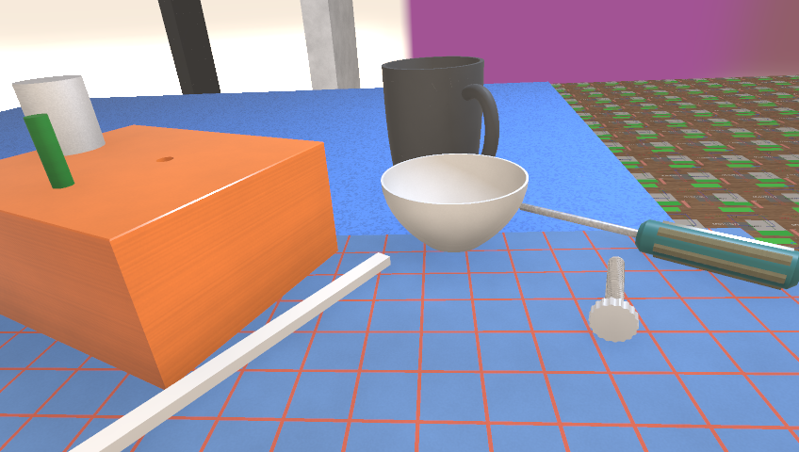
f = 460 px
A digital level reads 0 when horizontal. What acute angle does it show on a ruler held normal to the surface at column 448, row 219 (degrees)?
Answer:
about 15 deg
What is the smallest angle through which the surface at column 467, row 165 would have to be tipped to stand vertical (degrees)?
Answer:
about 12 deg
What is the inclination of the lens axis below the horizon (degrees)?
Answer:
about 26 deg
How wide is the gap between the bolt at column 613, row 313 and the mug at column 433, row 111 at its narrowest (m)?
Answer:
about 0.11 m
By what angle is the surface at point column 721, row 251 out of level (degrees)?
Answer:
about 69 deg
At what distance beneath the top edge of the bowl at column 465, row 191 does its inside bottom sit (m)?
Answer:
about 0.03 m
